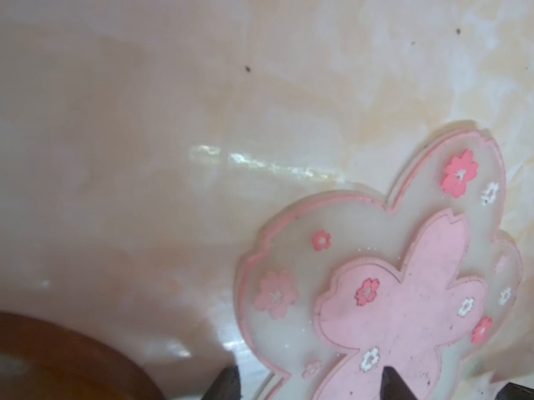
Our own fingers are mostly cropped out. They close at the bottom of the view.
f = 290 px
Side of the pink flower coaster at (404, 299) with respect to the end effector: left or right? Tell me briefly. Easy: right.
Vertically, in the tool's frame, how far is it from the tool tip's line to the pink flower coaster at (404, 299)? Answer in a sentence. Shift 4 millimeters up to line up.
